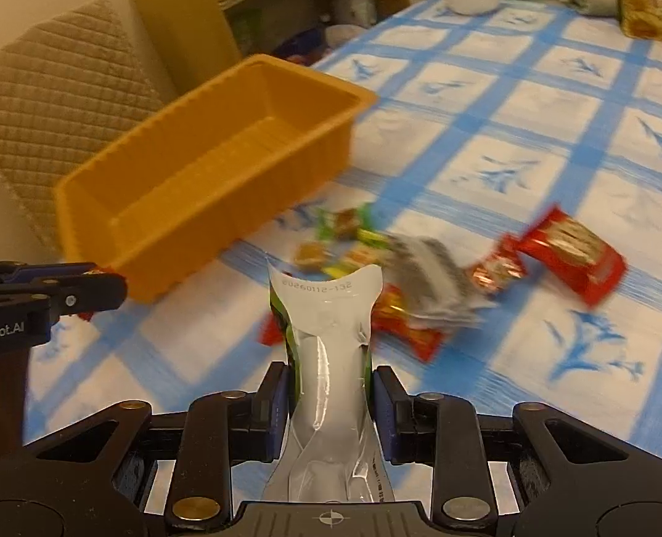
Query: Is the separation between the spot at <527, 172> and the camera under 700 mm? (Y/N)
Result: Y
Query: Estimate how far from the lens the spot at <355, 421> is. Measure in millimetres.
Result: 120 mm
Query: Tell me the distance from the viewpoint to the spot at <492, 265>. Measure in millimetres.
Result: 262 mm
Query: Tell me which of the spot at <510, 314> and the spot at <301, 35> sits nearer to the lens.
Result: the spot at <510, 314>
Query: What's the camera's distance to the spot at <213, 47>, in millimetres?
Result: 929 mm
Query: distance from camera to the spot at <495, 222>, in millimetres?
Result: 313 mm
